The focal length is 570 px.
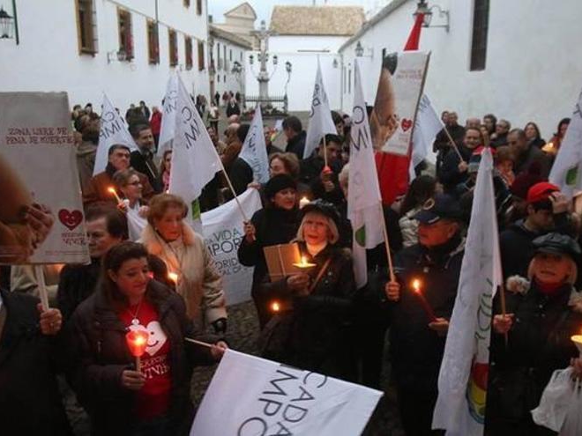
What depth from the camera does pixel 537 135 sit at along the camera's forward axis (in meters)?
8.61

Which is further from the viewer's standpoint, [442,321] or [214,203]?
[214,203]

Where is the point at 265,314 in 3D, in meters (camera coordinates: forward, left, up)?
(4.26, 0.19, -0.72)

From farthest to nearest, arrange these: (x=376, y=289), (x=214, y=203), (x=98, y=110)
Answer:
(x=98, y=110), (x=214, y=203), (x=376, y=289)

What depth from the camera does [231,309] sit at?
6228mm

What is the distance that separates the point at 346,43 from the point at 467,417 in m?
43.2

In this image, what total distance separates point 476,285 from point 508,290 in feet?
1.47

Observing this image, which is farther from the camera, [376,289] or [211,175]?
[211,175]

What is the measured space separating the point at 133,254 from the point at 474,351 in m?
1.70

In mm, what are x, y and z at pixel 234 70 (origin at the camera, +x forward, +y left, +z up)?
(53421, 5261, 13661)

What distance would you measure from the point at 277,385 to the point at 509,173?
411cm

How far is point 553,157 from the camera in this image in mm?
7229

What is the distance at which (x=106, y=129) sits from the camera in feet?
22.9

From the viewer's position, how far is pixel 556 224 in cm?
379

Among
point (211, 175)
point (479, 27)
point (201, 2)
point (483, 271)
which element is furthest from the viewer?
point (201, 2)

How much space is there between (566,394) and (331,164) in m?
4.61

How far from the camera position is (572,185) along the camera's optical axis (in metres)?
5.27

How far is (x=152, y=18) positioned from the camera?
85.9ft

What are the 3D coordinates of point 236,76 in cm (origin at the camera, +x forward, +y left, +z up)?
(5514, 518, 1360)

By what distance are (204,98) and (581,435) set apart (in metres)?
33.4

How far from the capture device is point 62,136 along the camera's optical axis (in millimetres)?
2442

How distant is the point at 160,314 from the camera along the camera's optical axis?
283 centimetres
